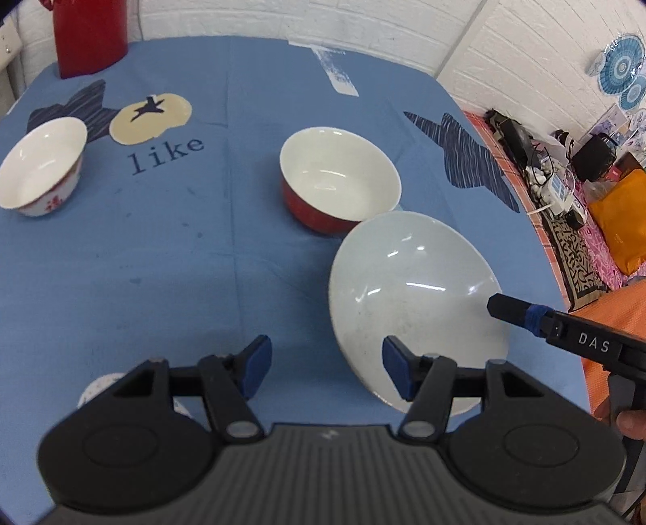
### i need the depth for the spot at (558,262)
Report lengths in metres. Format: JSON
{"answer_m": 0.55}

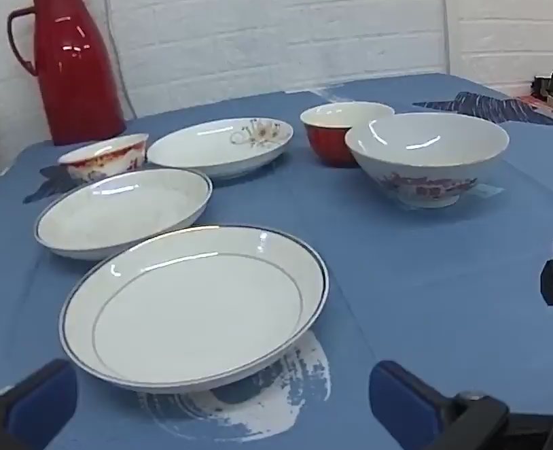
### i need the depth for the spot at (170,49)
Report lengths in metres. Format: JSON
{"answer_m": 0.90}

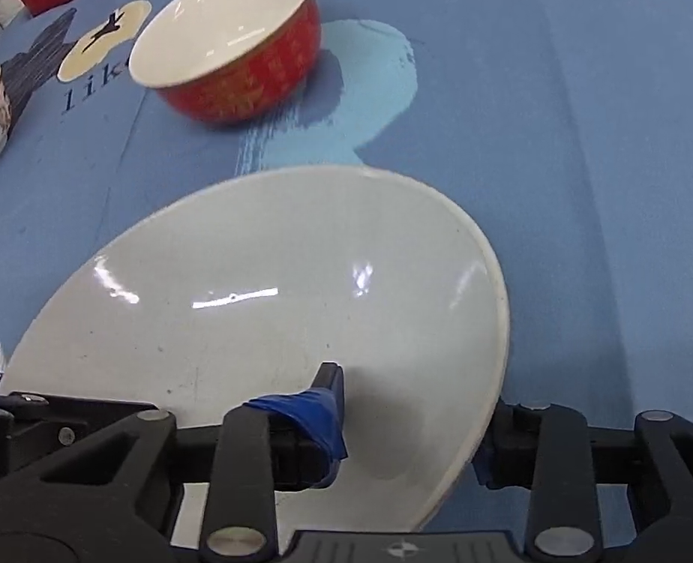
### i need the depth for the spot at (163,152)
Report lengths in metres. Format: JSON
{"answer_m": 0.30}

